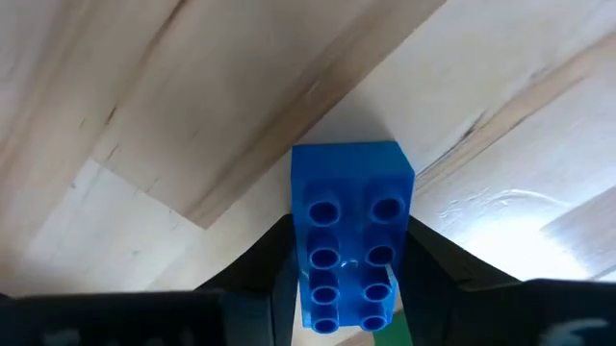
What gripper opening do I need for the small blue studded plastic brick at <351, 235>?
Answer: approximately 3.0 cm
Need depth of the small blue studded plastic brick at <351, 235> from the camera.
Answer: approximately 8.2 cm
